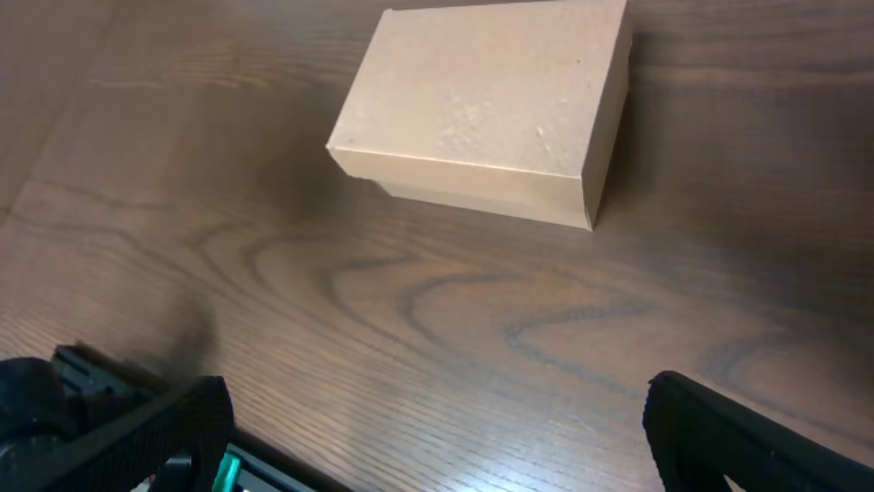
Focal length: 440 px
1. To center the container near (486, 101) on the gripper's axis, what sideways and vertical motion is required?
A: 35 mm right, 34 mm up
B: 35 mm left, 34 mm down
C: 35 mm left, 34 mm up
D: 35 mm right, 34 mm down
A
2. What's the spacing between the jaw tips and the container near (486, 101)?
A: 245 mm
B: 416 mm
A
